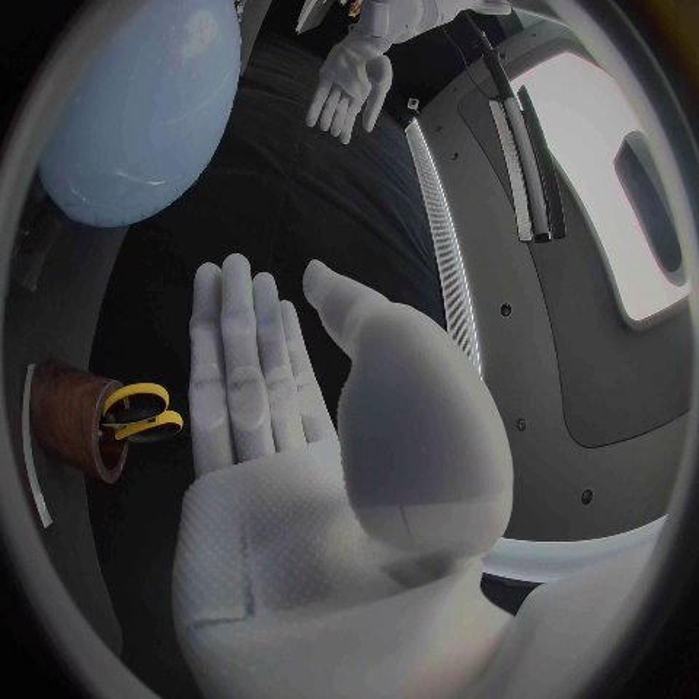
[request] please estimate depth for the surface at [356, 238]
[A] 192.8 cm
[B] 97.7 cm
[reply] B
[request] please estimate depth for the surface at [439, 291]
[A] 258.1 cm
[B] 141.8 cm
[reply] B
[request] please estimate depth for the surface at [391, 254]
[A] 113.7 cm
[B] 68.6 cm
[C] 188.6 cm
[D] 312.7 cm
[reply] A
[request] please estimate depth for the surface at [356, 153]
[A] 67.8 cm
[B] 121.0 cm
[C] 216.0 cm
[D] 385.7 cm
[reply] B
